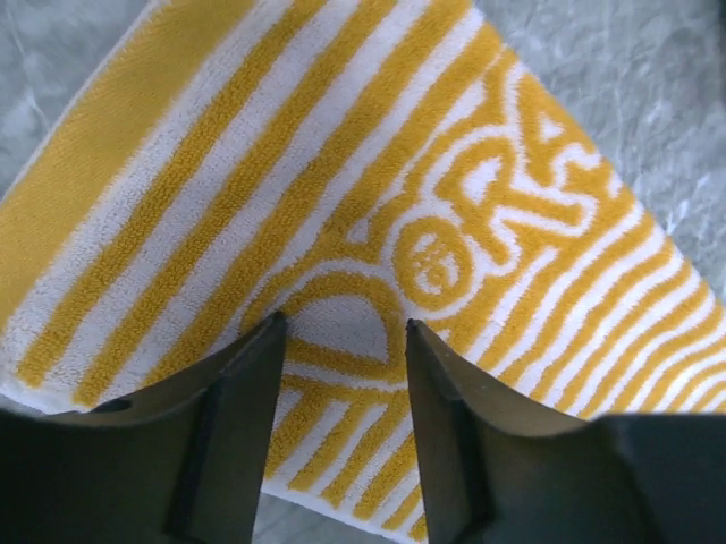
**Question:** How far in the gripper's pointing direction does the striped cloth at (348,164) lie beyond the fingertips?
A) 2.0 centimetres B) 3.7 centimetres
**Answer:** B

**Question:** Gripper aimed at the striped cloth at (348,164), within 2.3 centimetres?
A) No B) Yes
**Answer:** A

